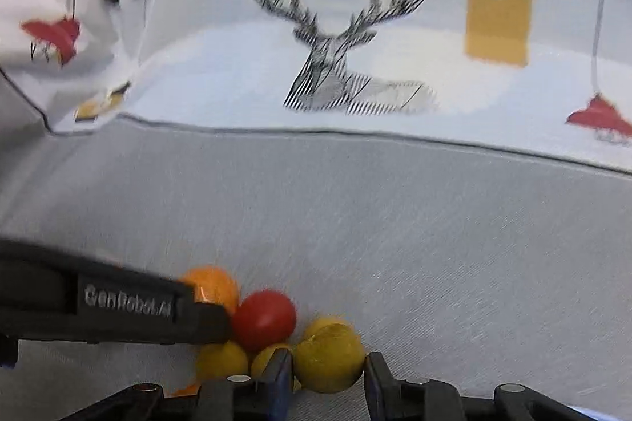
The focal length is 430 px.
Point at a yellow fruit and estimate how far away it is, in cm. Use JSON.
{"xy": [328, 361], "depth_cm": 13.6}
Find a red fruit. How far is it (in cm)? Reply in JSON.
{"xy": [265, 317], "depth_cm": 20.0}
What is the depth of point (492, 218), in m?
0.250
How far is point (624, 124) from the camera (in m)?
0.289
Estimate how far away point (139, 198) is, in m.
0.284
